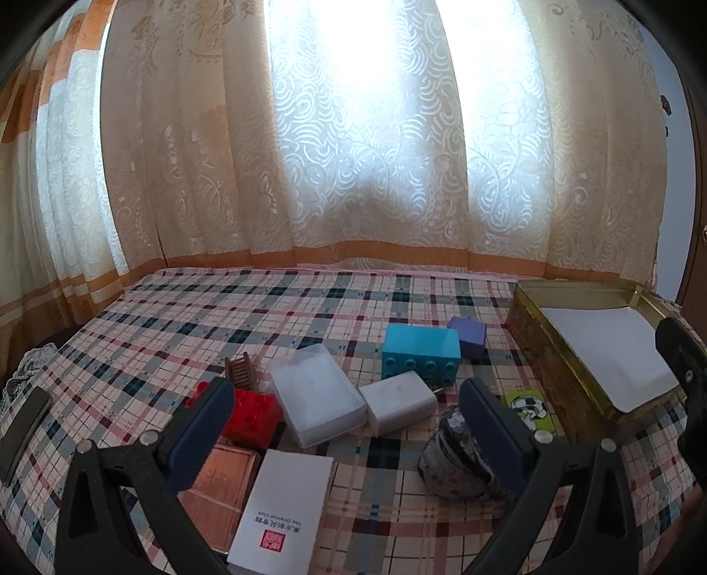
what depth is the white card box at (x=283, y=509) at
(in centimetres) -> 10.4 cm
Tell me how far into the scene the small wooden rack at (x=241, y=369) sits, measured from the camera. (in centimetres) -> 21.3 cm
I need to know: is point (x=290, y=428) nearer the camera than the purple block at (x=469, y=336) is? -> yes
